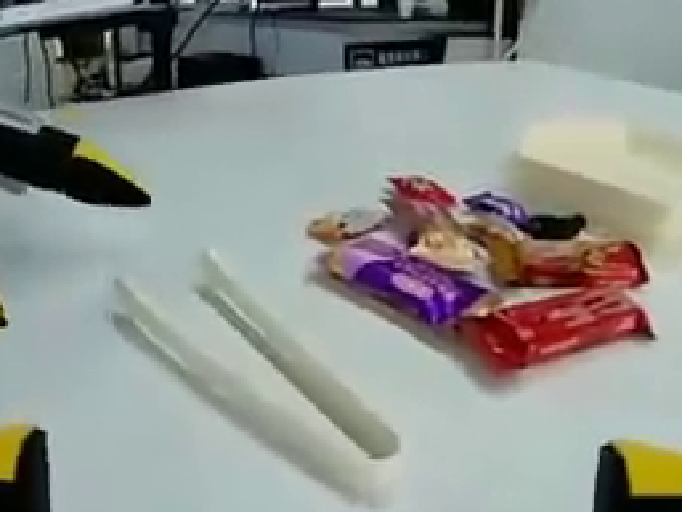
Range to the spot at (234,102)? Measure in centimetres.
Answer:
about 65.2 centimetres
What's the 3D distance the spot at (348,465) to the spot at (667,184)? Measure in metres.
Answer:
about 0.380 metres
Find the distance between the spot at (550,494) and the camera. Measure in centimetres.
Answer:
about 15.9 centimetres
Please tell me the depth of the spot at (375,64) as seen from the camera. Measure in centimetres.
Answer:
about 230.0 centimetres
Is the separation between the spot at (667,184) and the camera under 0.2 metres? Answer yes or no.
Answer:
no
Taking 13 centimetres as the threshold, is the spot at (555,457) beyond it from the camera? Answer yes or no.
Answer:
yes
